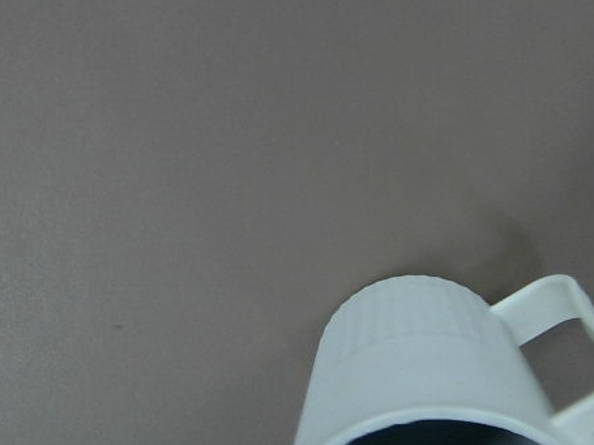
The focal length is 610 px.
Comparing the cup at 435,401 and the point at 342,324, the smaller distance from the camera belongs to the cup at 435,401.
The picture puts the point at 380,355 at a depth of 17.9 cm.
The camera sees the point at 481,174 at a depth of 23.3 cm.
In this image, the depth of the point at 97,22 is roughly 23.2 cm.
